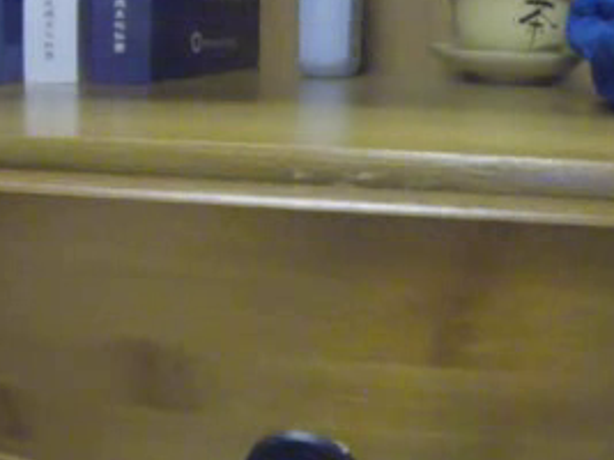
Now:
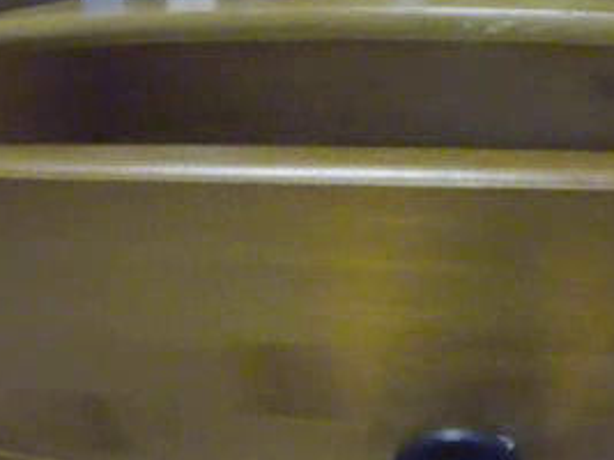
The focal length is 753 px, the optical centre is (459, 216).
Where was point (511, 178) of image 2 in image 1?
moved
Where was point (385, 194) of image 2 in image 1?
moved
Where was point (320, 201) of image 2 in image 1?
moved
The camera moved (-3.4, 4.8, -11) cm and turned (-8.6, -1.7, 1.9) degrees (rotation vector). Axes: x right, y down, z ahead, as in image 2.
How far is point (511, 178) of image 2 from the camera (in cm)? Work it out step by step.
In image 1: it moved, so can't triangulate
Depth ≈ 12.4 cm
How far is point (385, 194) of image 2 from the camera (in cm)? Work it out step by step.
In image 1: it moved, so can't triangulate
Depth ≈ 12.4 cm
